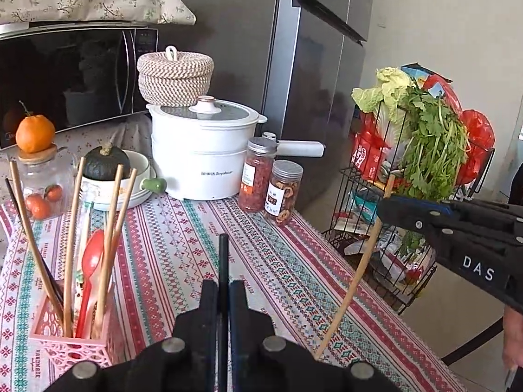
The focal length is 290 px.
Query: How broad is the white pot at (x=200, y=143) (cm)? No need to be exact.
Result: 19 cm
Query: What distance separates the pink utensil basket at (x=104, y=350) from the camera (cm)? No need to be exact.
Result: 22 cm
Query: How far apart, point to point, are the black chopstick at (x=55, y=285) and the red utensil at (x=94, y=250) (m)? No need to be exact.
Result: 0.09 m
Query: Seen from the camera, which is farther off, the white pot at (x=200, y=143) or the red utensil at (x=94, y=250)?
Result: the white pot
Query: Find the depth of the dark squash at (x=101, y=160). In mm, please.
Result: 503 mm
